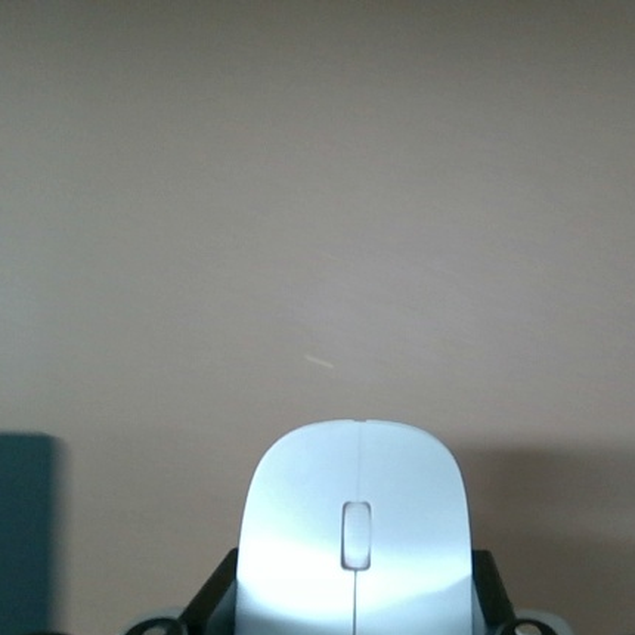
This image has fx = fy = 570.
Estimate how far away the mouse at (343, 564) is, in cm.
13.5
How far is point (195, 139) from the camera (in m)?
0.331
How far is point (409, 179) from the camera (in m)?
0.314
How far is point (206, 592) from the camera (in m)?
0.132
